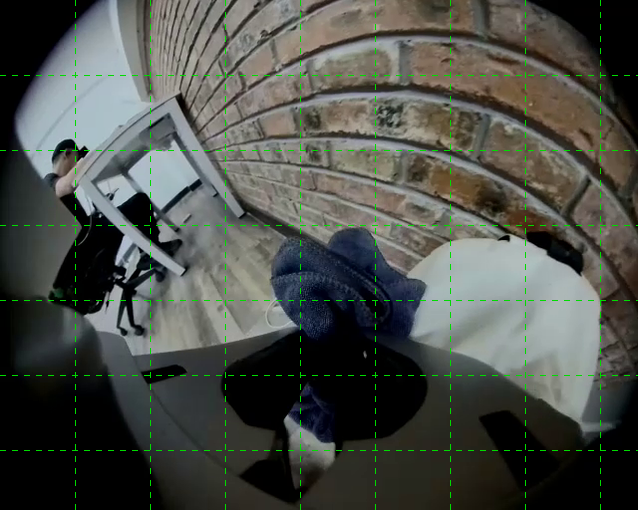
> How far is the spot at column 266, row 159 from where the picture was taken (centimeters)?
33
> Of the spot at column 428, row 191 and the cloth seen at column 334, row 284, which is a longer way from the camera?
spot at column 428, row 191
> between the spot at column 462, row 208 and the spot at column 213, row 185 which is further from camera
spot at column 213, row 185
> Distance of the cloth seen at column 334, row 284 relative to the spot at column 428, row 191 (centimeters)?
17
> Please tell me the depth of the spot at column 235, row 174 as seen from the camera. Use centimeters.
57
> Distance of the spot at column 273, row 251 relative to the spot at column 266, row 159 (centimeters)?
38
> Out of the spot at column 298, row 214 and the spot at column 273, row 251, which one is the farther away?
spot at column 273, row 251
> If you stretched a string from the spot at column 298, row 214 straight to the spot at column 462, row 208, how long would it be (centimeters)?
40
